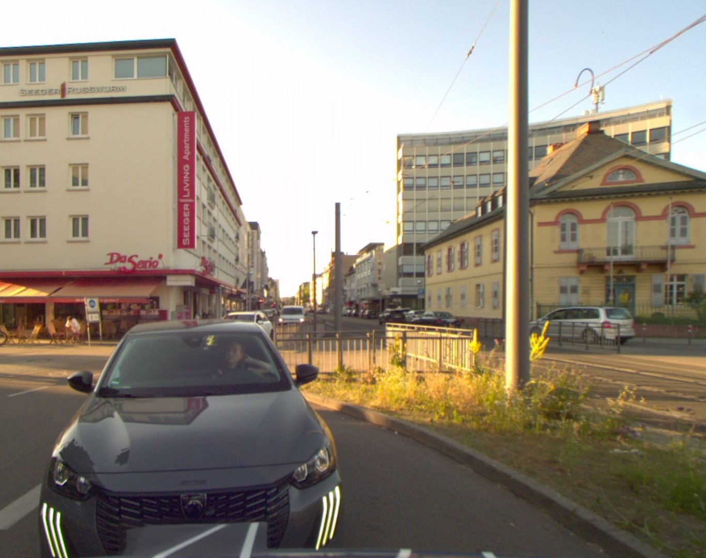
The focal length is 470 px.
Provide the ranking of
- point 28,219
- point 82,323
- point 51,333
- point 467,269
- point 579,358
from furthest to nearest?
point 467,269, point 28,219, point 82,323, point 51,333, point 579,358

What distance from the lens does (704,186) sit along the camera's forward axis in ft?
112

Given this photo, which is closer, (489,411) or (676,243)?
(489,411)

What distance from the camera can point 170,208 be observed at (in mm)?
24080

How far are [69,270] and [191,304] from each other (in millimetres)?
8334

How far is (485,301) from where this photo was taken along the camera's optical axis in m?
43.7

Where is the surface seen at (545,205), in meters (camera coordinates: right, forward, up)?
(12.01, 35.71, 4.69)

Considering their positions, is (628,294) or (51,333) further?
(628,294)

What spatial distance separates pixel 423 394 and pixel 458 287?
4309 centimetres

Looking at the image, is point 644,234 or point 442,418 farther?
point 644,234

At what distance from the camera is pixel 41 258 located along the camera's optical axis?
2281cm

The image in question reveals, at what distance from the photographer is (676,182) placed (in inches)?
1369

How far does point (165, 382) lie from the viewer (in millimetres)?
4076

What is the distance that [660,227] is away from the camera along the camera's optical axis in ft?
114

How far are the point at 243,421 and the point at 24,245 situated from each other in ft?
86.4

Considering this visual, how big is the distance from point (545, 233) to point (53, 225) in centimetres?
3113

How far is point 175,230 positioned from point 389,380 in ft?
66.4

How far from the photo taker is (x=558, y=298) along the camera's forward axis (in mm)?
35326

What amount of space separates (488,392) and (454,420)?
234cm

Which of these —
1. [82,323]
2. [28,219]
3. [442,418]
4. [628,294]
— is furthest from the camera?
[628,294]

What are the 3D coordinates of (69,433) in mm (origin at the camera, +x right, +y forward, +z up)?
(-1793, 2596, -973)

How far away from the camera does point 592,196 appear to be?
34.9 metres

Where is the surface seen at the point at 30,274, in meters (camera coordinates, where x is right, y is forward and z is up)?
(-16.57, 21.21, 0.34)
